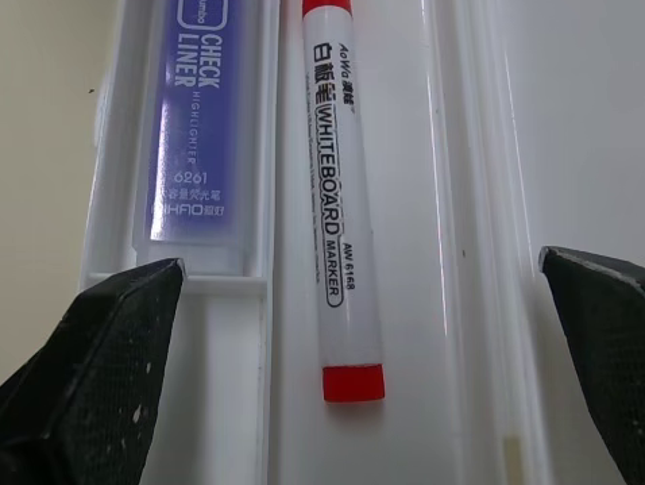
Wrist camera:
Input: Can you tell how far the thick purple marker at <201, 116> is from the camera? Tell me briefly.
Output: Maybe 12.0 centimeters.
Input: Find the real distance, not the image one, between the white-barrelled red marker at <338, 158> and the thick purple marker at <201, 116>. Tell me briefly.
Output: Approximately 3.3 centimeters.
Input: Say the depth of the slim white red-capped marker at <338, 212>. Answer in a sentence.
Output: It's about 12.3 centimeters away.
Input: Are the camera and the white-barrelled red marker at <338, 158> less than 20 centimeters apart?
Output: yes
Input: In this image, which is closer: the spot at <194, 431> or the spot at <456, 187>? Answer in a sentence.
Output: The spot at <194, 431> is in front.
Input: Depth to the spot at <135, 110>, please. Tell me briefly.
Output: 13.1 centimeters or so.
